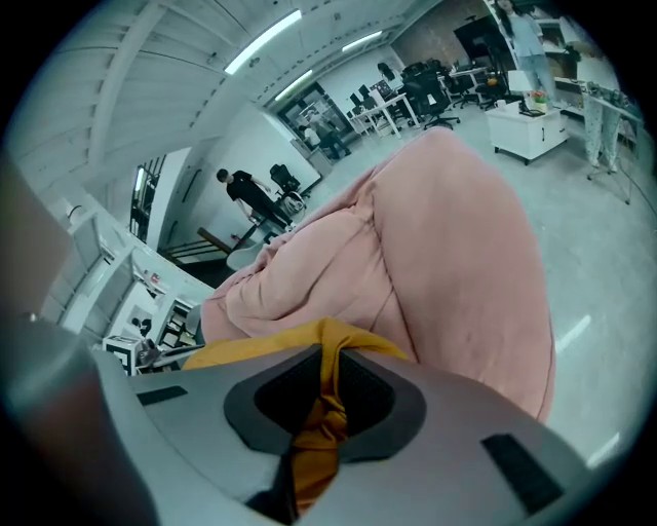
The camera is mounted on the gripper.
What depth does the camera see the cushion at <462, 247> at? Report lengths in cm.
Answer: 10.4 cm.
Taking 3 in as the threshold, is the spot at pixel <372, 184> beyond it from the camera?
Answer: Yes.
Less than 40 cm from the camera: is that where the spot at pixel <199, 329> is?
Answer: No.
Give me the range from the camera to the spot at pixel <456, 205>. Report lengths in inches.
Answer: 4.0 in.
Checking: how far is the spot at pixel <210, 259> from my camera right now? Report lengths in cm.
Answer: 419.0 cm.
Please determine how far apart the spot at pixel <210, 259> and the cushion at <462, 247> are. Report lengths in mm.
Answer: 5586 mm.
